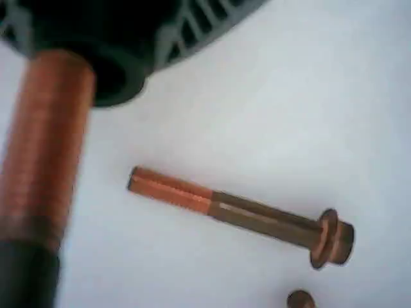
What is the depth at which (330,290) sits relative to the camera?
18.0 cm
